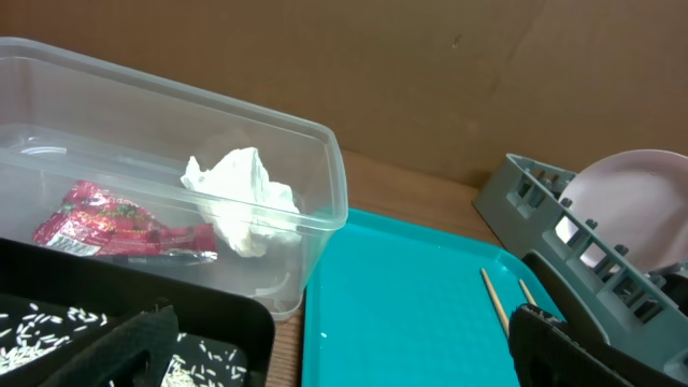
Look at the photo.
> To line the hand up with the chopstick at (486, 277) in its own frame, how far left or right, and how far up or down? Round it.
right: 18 cm and down: 21 cm
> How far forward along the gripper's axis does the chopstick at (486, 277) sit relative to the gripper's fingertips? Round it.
27 cm
